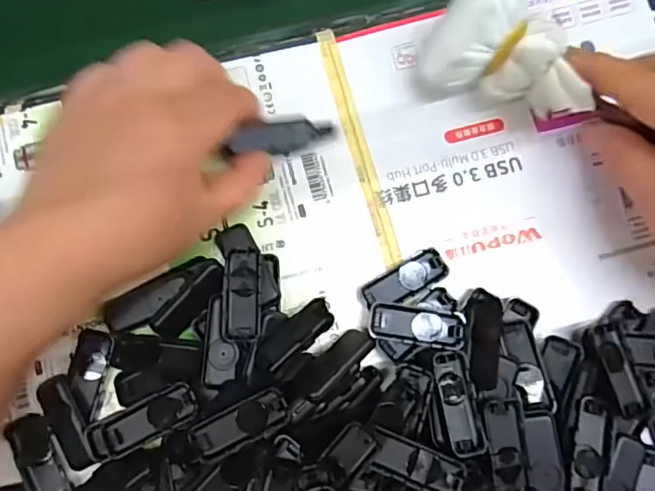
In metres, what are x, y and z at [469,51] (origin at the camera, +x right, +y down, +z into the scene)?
(0.069, -0.095, 0.266)

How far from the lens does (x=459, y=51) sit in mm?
269

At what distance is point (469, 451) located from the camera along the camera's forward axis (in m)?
0.25

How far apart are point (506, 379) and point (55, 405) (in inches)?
8.64

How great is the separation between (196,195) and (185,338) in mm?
79

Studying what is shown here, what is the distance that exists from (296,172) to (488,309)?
0.401 feet

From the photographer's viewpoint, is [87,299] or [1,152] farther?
[1,152]

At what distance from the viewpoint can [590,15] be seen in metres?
0.32

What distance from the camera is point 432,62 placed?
11.11 inches

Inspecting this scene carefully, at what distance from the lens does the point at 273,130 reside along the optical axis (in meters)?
0.27

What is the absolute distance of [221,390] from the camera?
25.1 centimetres

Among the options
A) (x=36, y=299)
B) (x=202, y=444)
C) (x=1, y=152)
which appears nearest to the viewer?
(x=36, y=299)

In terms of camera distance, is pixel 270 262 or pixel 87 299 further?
pixel 270 262

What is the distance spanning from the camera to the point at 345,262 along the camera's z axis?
0.28 meters

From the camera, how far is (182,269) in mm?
268

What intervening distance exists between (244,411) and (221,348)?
32 mm

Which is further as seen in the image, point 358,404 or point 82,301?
point 358,404

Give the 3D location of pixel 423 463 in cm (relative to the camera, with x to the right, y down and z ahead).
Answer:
(4.3, 9.9, 24.7)

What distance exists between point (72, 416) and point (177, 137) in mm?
143

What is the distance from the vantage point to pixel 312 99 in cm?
29.3

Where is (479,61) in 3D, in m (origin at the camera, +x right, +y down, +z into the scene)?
(0.074, -0.090, 0.268)

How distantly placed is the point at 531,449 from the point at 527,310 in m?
0.07

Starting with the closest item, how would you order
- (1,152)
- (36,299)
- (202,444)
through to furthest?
1. (36,299)
2. (202,444)
3. (1,152)
